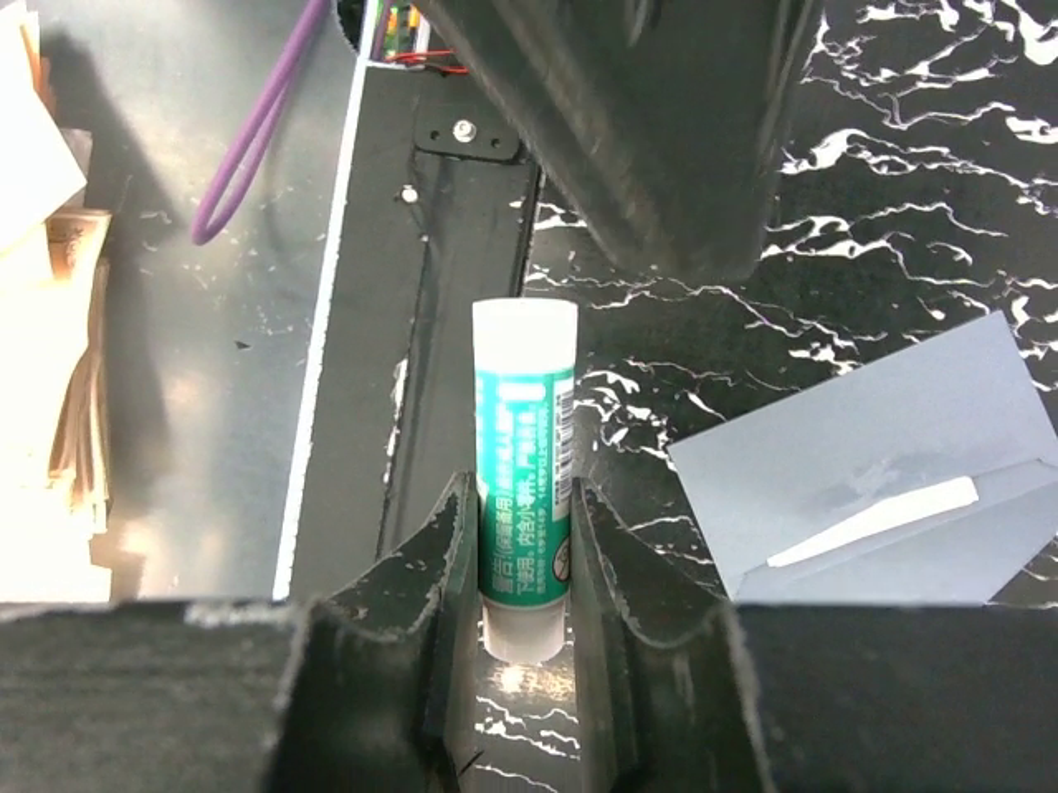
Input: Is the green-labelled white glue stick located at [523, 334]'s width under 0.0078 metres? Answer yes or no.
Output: No.
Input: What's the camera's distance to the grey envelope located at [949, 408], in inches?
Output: 15.5 inches.
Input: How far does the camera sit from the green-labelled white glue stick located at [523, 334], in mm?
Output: 117 millimetres.
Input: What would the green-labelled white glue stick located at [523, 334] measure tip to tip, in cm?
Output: 7.1 centimetres.
